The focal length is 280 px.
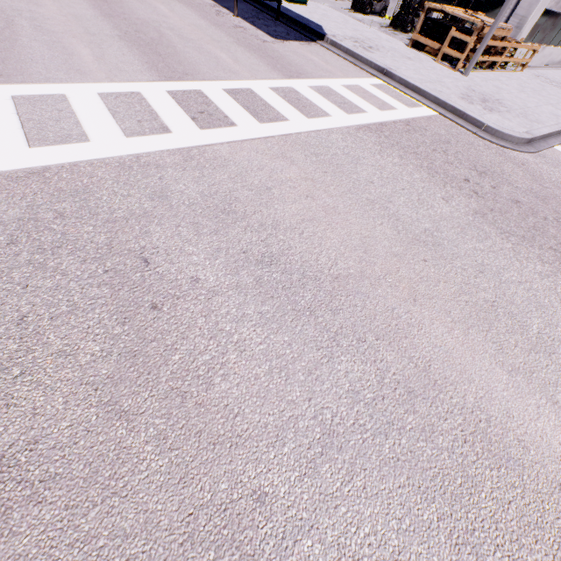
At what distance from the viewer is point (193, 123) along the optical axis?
574 cm

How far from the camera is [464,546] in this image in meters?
2.30

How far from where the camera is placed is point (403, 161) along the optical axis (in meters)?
6.48

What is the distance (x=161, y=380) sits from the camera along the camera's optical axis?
8.65 feet

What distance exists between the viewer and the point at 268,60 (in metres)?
9.20

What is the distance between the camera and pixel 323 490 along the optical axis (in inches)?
92.5

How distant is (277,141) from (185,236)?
3.39 metres

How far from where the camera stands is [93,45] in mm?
7250

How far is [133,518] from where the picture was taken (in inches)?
80.0

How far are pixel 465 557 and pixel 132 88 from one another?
29.2 feet

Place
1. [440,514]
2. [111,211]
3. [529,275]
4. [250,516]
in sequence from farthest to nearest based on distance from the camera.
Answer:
[529,275] > [111,211] > [440,514] > [250,516]

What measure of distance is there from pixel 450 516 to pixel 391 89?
11656 millimetres

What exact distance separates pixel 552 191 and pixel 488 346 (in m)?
6.19

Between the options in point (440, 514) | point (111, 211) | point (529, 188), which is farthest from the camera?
point (529, 188)

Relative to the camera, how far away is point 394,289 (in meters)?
3.93

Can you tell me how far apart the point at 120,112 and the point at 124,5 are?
829 cm

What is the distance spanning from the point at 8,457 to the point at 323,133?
7223 mm

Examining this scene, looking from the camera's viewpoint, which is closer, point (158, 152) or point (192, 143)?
point (158, 152)

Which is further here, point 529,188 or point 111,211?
point 529,188

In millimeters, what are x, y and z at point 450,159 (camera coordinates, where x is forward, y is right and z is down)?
(7078, 4280, -3064)

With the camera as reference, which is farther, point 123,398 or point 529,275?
point 529,275

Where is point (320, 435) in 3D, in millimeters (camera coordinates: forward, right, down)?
(2605, 370, 1437)

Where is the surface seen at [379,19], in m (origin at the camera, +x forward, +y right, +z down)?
(18.80, 6.67, -17.48)
